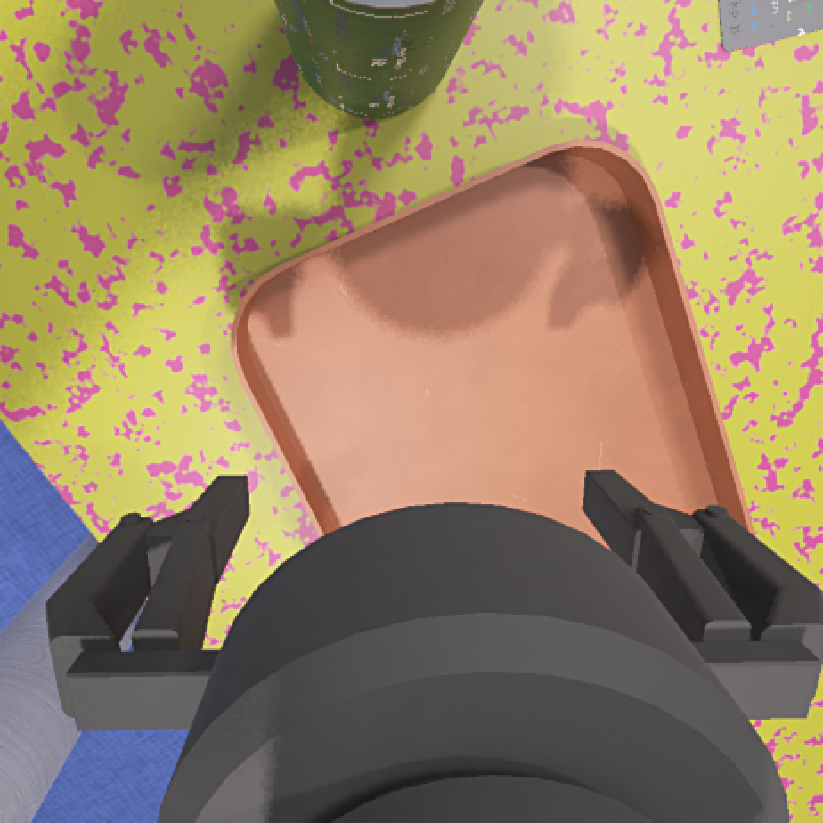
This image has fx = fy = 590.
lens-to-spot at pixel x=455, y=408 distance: 268 mm.
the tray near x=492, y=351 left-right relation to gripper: Right.
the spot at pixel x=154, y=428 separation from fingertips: 150 mm.
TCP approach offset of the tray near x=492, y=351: 100 mm.
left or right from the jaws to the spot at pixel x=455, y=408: Right.
